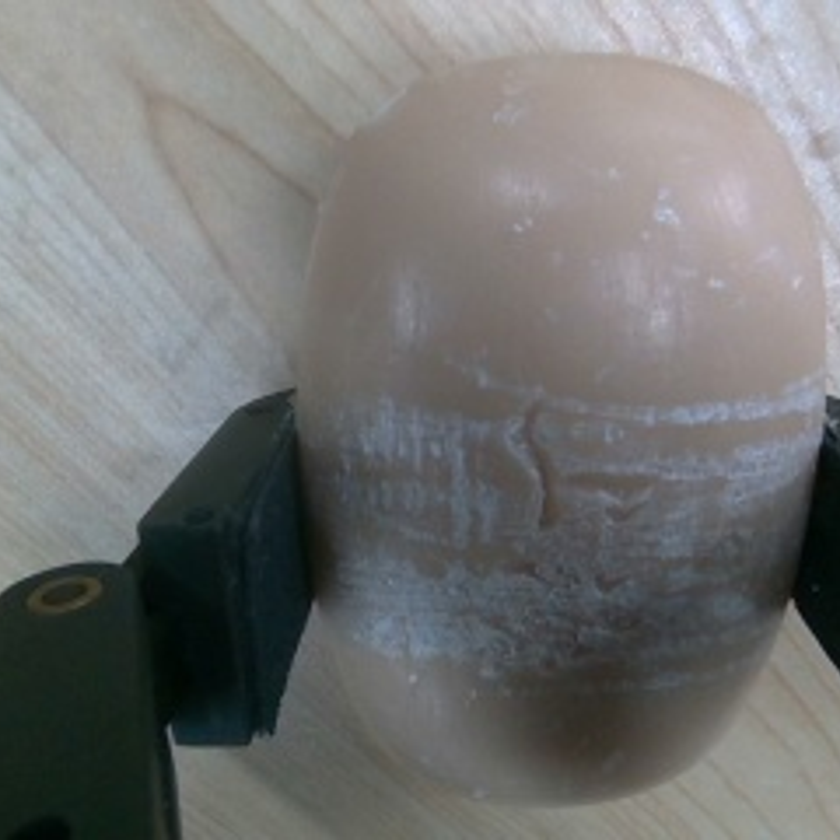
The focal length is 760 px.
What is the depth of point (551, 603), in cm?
6.8
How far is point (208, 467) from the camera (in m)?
0.072
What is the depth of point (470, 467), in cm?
6.3
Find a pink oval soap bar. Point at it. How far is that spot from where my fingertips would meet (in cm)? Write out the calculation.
Where the fingertips would meet: pixel (562, 463), depth ≈ 11.2 cm
Pink oval soap bar: pixel (561, 351), depth ≈ 6.0 cm
Ahead = object depth - fingertip depth = 6.0 - 11.2 = -5.2 cm
Right of the fingertips ≈ -0.4 cm
Down from the fingertips ≈ -1.2 cm
Total distance = √(ahead² + right² + down²) = √((-5.2)² + (-0.4)² + (-1.2)²) = 5.4 cm
